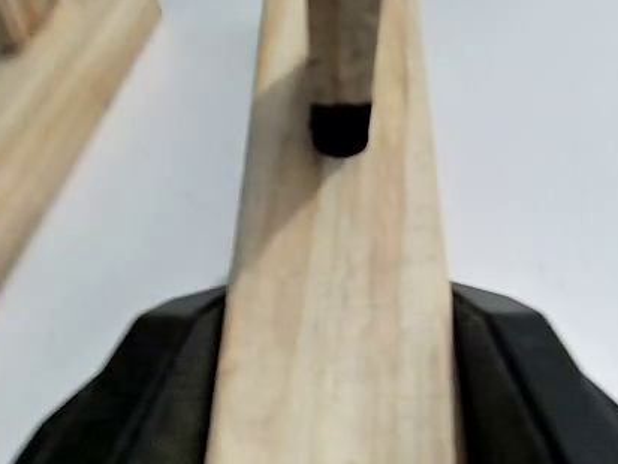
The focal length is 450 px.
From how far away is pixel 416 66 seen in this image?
114 mm

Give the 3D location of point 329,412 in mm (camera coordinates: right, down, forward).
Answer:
(3, 28, 68)

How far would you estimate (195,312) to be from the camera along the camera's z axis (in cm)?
7.4

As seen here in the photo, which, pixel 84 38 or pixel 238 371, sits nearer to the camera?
pixel 238 371

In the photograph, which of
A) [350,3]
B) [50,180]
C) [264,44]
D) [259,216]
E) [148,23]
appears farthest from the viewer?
[148,23]

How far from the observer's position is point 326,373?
0.233ft

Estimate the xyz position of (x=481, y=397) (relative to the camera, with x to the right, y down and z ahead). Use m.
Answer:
(0.026, 0.025, 0.065)

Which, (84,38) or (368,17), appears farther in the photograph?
(84,38)

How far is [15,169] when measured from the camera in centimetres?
14.1

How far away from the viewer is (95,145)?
0.167 metres

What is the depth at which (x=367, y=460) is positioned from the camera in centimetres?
6.4

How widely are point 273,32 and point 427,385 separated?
9.2cm

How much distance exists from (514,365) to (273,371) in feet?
0.120

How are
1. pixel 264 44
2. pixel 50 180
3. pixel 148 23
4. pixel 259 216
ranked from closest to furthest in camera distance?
1. pixel 259 216
2. pixel 264 44
3. pixel 50 180
4. pixel 148 23

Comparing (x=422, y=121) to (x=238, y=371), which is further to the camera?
(x=422, y=121)

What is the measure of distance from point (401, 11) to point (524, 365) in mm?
100

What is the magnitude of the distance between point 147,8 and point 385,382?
0.190 m

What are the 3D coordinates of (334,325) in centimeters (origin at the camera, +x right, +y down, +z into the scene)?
(0.4, 1.6, 7.5)

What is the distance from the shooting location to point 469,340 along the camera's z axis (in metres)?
0.072

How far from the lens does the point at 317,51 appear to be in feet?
0.234

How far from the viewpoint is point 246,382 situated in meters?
0.072

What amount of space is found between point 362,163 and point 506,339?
4.5 cm
